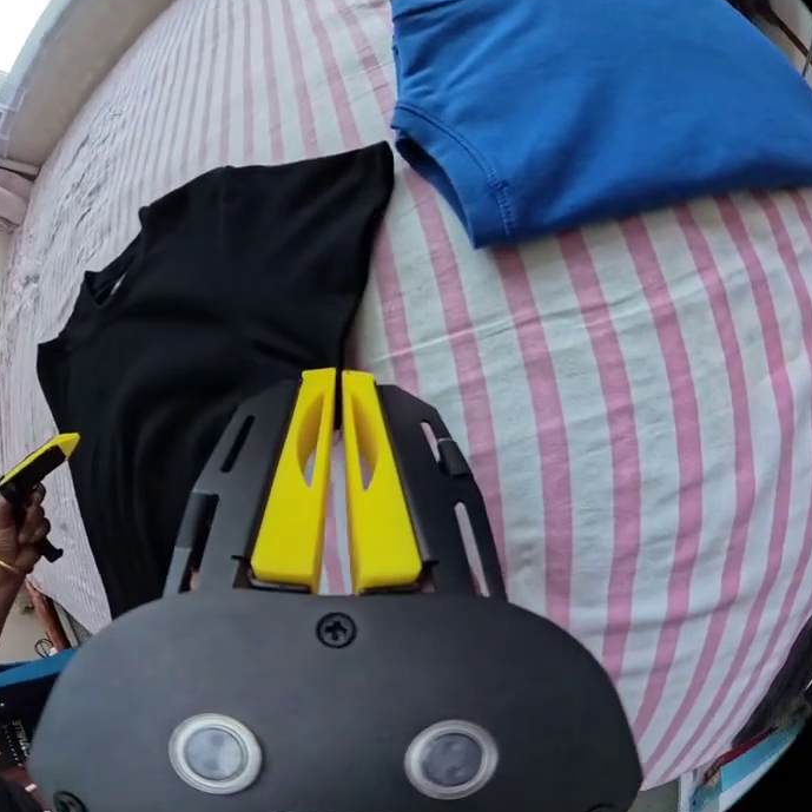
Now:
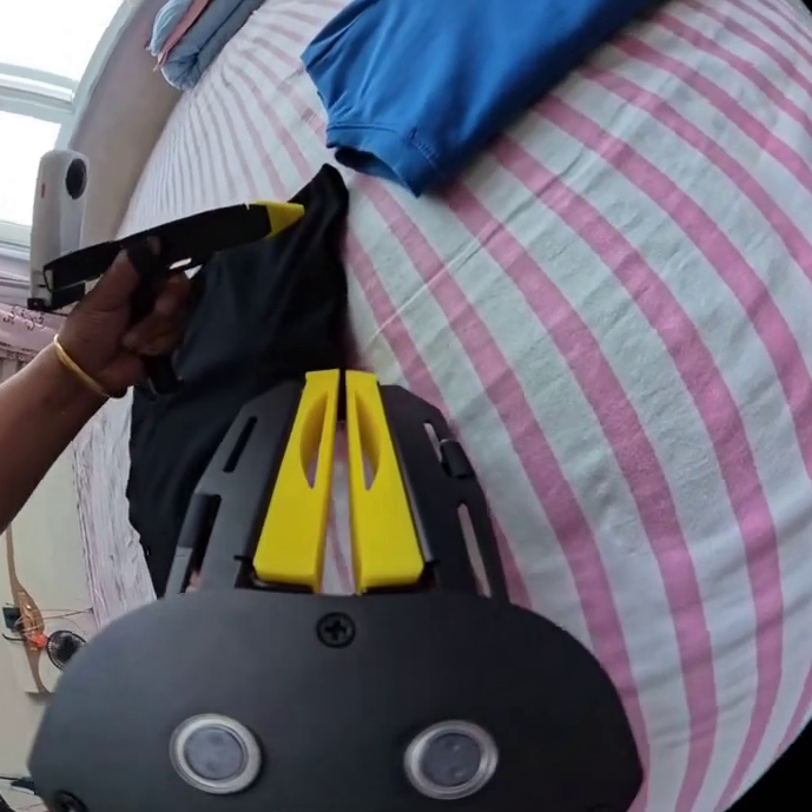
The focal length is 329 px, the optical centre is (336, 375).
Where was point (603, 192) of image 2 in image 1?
[635, 342]
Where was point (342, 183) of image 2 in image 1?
[392, 171]
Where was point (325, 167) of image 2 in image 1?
[381, 146]
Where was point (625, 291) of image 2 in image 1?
[607, 432]
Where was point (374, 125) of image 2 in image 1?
[455, 135]
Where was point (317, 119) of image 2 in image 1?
[380, 74]
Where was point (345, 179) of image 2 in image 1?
[396, 168]
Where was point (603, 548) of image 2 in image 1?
[512, 593]
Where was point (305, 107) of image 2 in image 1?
[369, 52]
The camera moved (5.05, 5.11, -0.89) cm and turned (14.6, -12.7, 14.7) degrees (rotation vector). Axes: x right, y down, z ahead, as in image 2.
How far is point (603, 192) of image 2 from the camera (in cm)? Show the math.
Match in image 1: (635, 342)
Lens distortion: too large to triangulate
Depth ≈ 10.4 cm
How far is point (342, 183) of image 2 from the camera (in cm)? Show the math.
Match in image 1: (392, 171)
Lens distortion: too large to triangulate
Depth ≈ 23.1 cm
